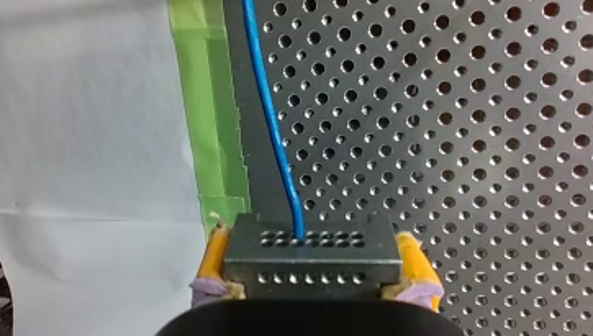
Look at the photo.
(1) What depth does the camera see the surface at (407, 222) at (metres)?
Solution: 0.354
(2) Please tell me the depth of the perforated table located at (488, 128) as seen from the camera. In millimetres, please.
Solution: 314
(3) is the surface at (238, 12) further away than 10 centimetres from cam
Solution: Yes.
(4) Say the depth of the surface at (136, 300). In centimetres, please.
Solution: 46.2
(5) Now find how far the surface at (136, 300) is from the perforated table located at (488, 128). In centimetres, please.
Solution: 34.3
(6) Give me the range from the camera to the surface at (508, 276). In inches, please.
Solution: 13.9
